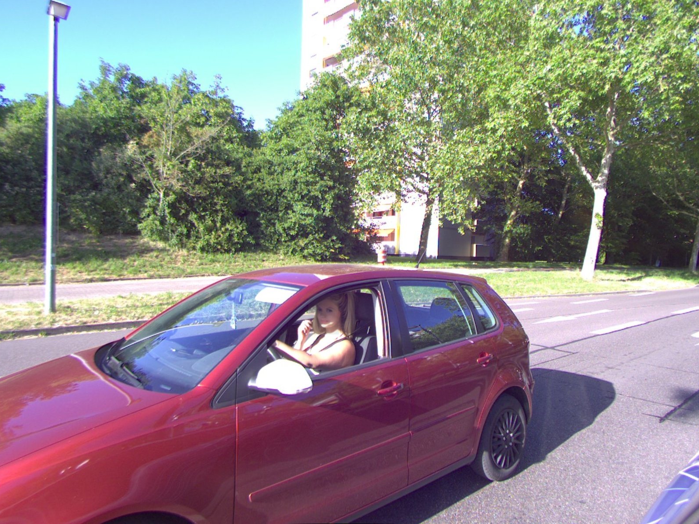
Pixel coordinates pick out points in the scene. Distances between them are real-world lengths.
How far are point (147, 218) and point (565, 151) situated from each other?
2476 cm

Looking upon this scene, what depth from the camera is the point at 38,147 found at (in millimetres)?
18201

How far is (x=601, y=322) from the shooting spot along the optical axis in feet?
34.7

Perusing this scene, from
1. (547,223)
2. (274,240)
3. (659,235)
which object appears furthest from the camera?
(659,235)

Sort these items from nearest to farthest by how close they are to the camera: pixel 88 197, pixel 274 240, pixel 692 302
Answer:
pixel 692 302 < pixel 88 197 < pixel 274 240

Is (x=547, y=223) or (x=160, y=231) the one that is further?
(x=547, y=223)

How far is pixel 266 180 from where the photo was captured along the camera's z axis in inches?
876

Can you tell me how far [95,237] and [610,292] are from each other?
22.2 meters

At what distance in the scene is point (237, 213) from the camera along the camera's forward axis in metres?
22.2

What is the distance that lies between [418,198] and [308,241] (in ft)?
59.4

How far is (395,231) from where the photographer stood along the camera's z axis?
50696 millimetres

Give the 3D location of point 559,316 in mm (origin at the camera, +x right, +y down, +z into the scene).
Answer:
(5486, 1367, 11433)

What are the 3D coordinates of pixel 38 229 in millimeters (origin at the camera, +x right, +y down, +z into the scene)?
(-12786, -1313, 17651)

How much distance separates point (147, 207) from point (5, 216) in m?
5.26

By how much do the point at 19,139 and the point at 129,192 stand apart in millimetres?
6101

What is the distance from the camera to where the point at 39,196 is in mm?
17594

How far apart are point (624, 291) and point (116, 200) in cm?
2333

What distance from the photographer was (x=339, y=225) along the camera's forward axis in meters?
23.6

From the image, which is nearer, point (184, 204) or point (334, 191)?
point (184, 204)

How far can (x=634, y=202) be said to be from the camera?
43120 mm

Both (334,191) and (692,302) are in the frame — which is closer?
(692,302)

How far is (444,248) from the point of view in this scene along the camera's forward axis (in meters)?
45.7

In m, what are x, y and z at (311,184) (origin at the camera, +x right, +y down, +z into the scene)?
(-2.01, -3.92, 22.62)
